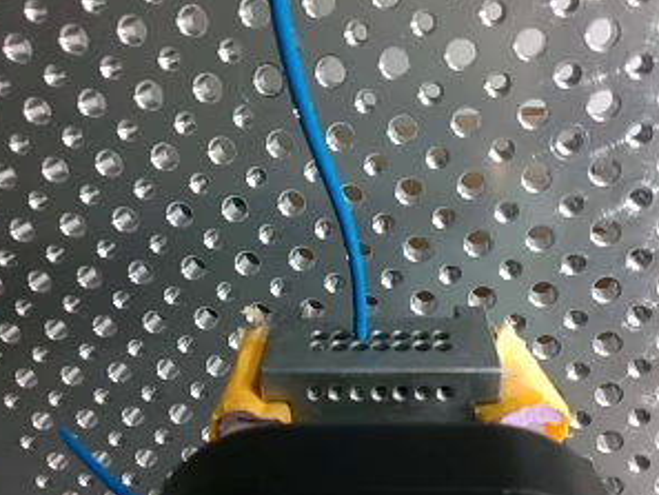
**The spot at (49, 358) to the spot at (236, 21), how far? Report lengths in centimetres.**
Approximately 15.0 cm.

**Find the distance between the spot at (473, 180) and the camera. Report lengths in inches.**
I'd say 8.4 in.

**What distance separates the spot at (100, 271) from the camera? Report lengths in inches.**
It's 9.8 in away.

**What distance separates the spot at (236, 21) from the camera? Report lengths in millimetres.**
That's 208 mm.

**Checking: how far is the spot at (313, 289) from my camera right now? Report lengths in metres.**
Close to 0.235 m.

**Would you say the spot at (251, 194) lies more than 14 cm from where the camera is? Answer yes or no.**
yes

